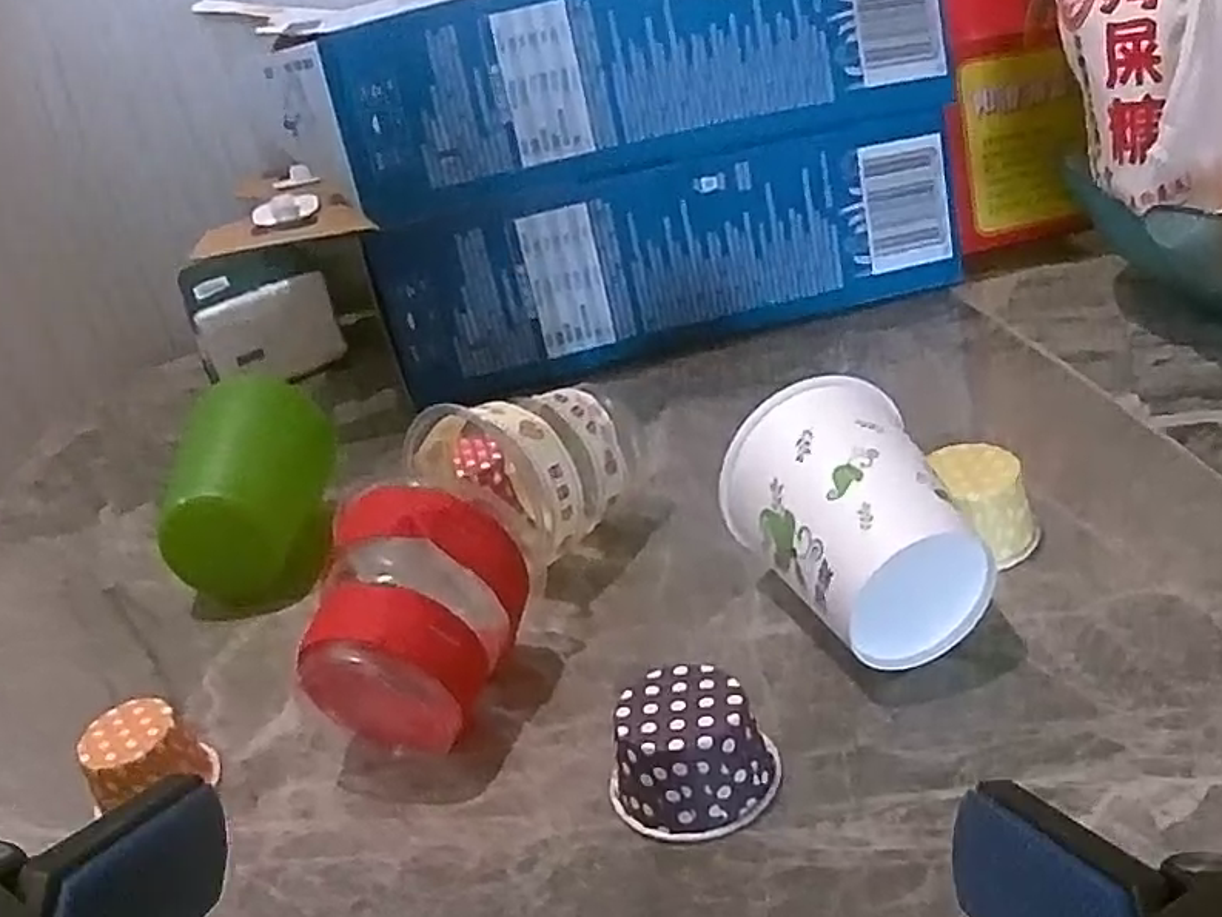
To tow the orange dotted cup @ [139, 742] over to the white paper cup @ [823, 484], which way should the robot drag it, right or left?
Right
Moving the green plastic cup @ [241, 506] which way, right or left, would make it more off-centre in the picture?
Left
Were the wrist camera rolled upside down about its lens axis, would the dark dotted cup @ [695, 763] show up to the left or right of the green plastic cup @ [241, 506]?
Left
Which direction, left or right as seen by the camera, moves the orange dotted cup @ [139, 742] horizontally farther from the dark dotted cup @ [695, 763]?
Left
If you rotated this photo by 180 degrees, would the green plastic cup @ [241, 506] be the higher of the two, compared with the orange dotted cup @ [139, 742]?
No
First claim: the dark dotted cup @ [695, 763] is nearer the camera than the green plastic cup @ [241, 506]. Second claim: the green plastic cup @ [241, 506] is nearer the camera than the dark dotted cup @ [695, 763]. Which is true, the second claim or the first claim?
The first claim
